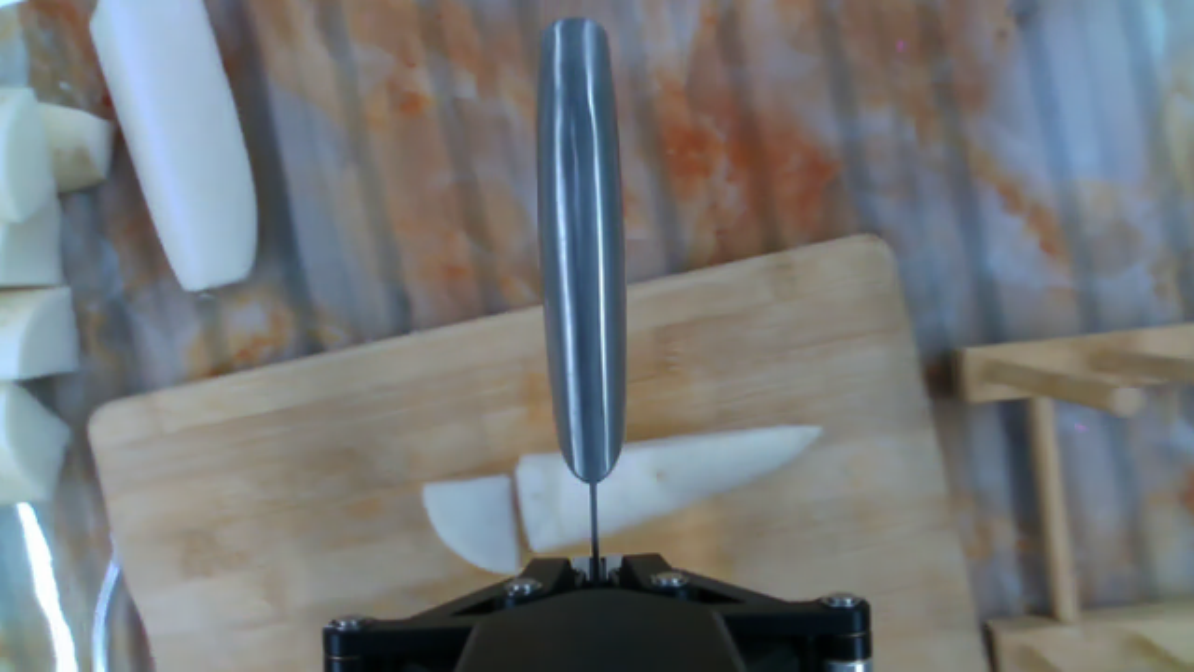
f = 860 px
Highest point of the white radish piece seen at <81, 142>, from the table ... 3.3 centimeters
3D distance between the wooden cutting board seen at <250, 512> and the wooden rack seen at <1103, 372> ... 34.4 centimeters
